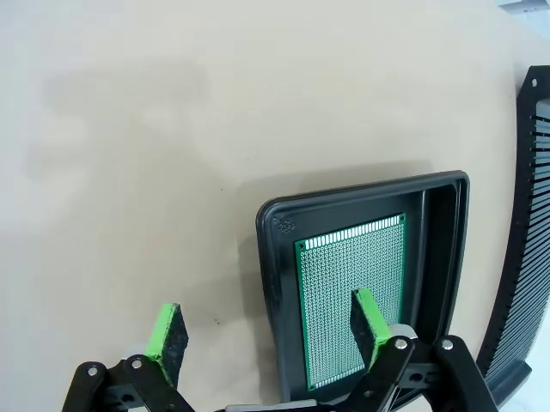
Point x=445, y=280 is 2.5 centimeters above the table.
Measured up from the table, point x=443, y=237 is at 2.0 centimeters.
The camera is 13.8 centimeters above the table.
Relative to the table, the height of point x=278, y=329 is 2.9 centimeters.
